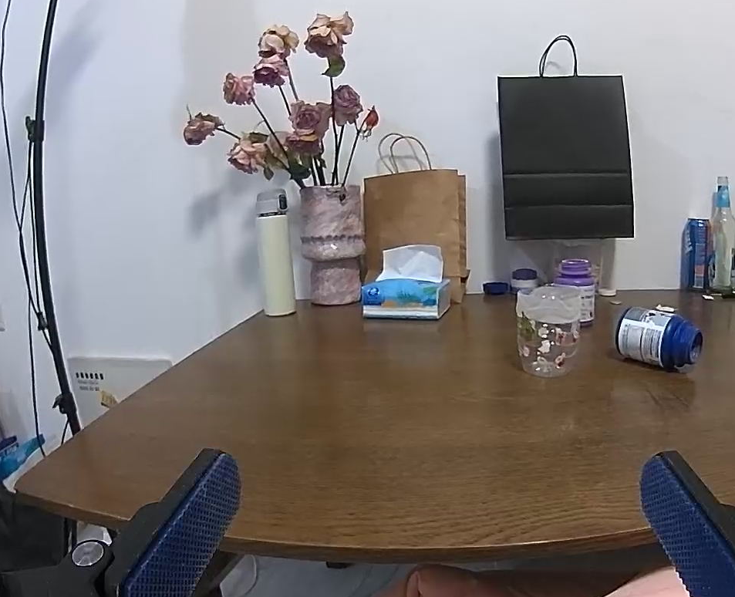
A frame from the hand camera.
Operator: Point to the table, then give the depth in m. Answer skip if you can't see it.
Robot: [442, 442], 0.374 m
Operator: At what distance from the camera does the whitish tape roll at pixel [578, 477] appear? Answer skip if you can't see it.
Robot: skip
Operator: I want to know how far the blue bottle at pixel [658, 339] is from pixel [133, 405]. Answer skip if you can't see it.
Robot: Around 0.596 m
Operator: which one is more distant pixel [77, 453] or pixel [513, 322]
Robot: Pixel [513, 322]
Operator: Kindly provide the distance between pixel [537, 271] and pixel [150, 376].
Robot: Around 1.028 m
